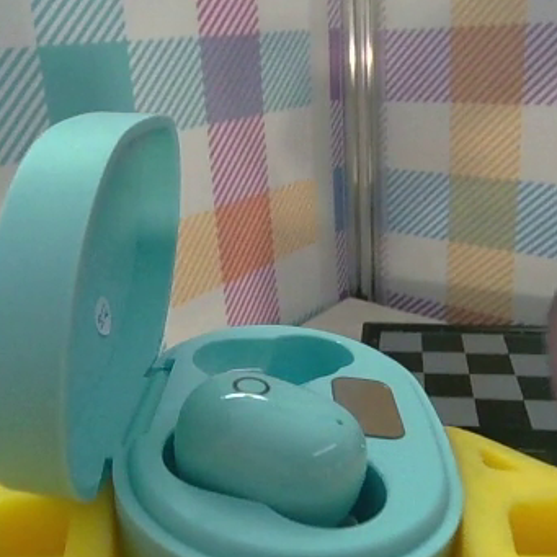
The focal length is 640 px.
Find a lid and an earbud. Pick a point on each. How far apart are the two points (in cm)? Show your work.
Lid: pixel (75, 286), depth ≈ 5.4 cm
Earbud: pixel (262, 438), depth ≈ 6.3 cm
Difference in the image plane ≈ 2.2 cm
Depth difference = 6.3 - 5.4 = 0.9 cm
Distance = sqrt(difference in the image plane^2 + depth difference^2) = sqrt(2.2^2 + 0.9^2) = 2.4 cm
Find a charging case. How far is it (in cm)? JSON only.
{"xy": [36, 369], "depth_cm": 5.5}
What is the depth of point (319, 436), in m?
0.063
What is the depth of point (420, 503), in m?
0.063
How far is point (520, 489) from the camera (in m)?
0.069
